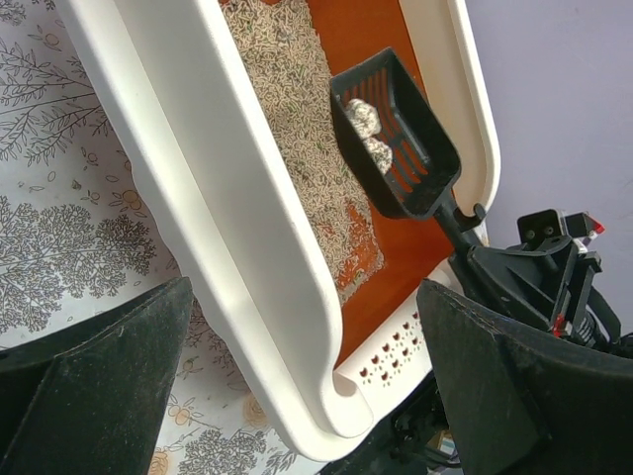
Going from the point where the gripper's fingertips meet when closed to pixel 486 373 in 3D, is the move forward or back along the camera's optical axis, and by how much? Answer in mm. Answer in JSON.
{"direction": "back", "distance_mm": 55}

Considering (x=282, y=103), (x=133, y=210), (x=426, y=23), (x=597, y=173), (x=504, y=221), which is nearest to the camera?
(x=133, y=210)

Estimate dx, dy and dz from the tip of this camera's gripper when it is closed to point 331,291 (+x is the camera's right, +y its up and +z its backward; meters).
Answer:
(0.013, -0.008, -0.053)

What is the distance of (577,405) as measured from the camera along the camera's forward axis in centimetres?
6.3

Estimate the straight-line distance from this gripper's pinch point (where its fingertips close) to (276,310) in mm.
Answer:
84

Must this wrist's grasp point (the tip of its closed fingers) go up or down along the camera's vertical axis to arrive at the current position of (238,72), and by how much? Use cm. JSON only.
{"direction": "up", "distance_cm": 9.2}

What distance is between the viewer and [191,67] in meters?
0.18

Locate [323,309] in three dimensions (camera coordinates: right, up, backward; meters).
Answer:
(0.008, -0.036, -0.204)

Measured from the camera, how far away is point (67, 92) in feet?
0.89

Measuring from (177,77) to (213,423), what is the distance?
282 millimetres

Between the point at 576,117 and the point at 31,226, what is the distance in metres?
0.68

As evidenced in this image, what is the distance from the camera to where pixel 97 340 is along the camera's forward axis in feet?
0.28

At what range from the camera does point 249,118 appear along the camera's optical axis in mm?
173

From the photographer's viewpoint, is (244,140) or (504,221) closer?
(244,140)

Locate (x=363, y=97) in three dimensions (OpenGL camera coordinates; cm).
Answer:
(3.8, 10.0, -27.1)

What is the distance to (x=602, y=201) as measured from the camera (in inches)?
22.62

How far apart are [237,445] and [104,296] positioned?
7.19 inches

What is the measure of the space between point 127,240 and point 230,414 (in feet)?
0.59

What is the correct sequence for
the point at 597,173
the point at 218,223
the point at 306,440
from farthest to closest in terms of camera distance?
the point at 597,173 > the point at 306,440 > the point at 218,223

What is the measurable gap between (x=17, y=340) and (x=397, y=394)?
28.1 centimetres

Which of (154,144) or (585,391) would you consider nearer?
(585,391)

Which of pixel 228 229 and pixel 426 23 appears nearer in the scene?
pixel 228 229

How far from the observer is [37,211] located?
259mm

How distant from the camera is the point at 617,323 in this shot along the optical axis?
0.33 metres

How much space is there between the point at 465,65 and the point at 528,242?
0.618ft

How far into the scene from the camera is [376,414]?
29.9cm

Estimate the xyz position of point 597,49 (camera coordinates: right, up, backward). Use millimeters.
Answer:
(397, 262, -527)
